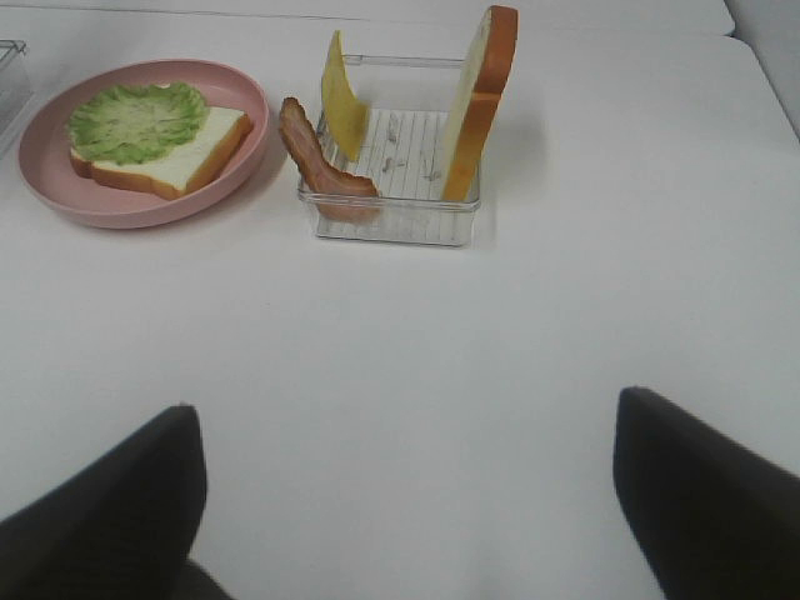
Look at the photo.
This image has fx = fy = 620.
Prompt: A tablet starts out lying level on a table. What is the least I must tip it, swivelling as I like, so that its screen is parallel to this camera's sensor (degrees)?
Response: 38

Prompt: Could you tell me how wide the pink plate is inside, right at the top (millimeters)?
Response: 198

